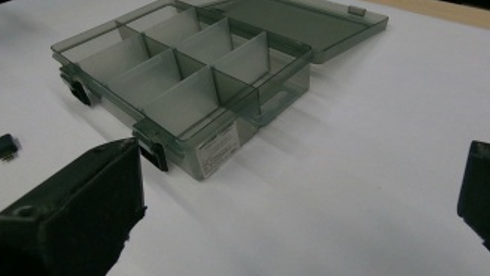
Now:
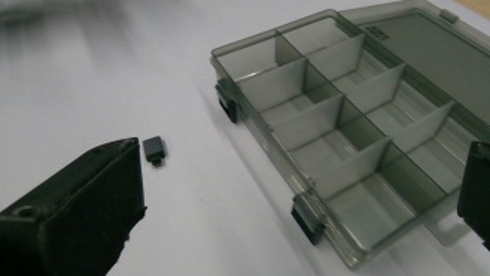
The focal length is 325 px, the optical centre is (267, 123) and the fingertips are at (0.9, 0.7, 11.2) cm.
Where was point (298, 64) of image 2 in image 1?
[135, 39]
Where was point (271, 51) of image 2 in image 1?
[118, 41]
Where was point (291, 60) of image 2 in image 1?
[128, 38]
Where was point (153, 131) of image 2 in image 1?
[4, 132]
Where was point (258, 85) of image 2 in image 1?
[97, 61]
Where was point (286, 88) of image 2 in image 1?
[128, 60]
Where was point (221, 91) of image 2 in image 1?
[66, 78]
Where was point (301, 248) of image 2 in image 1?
[153, 178]
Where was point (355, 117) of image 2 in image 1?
[189, 64]
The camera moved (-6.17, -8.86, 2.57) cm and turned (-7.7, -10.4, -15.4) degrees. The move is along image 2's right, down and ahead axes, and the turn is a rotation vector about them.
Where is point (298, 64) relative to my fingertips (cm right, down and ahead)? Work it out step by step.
Same point in image 1: (135, 39)
Lens distortion: small
Without the rotation = (135, 39) rotated by (7.7, 10.4, 15.4) degrees = (227, -29)
Disparity in y = -29 - 64 = -93 px
Pixels from centre = -29 - 123 = -152 px
Depth = (focal length × move down - pixels from centre × move ahead) / disparity = (325 × (-8.86) - (-152) × 2.57) / (-93) = (-2879.5 - (-390.64)) / (-93) = -2488.86 / (-93) = 26.8 cm
Right of the camera = (x - centre x) × depth / focal length = (298 - 267) × 26.8 / 325 = 2.6 cm
Down from the camera = (y - centre y) × depth / focal length = (64 - 123) × 26.8 / 325 = -4.9 cm
Offset = (right, down, depth) - fingertips = (2.6, -4.9, 26.8) - (0.9, 0.7, 11.2) = (1.7, -5.6, 15.6) cm
Would closing now pinch that exact spot? no
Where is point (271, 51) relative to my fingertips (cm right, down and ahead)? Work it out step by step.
Same point in image 1: (118, 41)
Lens distortion: small
Without the rotation = (118, 41) rotated by (7.7, 10.4, 15.4) degrees = (210, -30)
Disparity in y = -30 - 51 = -81 px
Pixels from centre = -30 - 123 = -153 px
Depth = (focal length × move down - pixels from centre × move ahead) / disparity = (325 × (-8.86) - (-153) × 2.57) / (-81) = (-2879.5 - (-393.21)) / (-81) = -2486.29 / (-81) = 30.7 cm
Right of the camera = (x - centre x) × depth / focal length = (271 - 267) × 30.7 / 325 = 0.4 cm
Down from the camera = (y - centre y) × depth / focal length = (51 - 123) × 30.7 / 325 = -6.8 cm
Offset = (right, down, depth) - fingertips = (0.4, -6.8, 30.7) - (0.9, 0.7, 11.2) = (-0.5, -7.5, 19.5) cm
Would closing now pinch that exact spot? no
